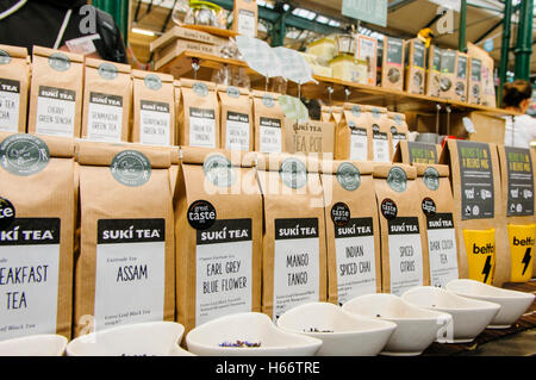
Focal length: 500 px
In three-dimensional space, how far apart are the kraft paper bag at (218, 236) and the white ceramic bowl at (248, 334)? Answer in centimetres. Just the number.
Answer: 11.5
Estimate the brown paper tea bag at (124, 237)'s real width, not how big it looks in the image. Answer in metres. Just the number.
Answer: 0.100
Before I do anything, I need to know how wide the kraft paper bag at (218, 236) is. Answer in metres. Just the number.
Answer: 0.100
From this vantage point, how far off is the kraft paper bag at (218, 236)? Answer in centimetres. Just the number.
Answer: 58.7
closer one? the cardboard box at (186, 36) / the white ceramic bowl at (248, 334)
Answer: white ceramic bowl
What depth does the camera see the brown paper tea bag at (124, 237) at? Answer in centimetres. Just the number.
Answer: 55.4
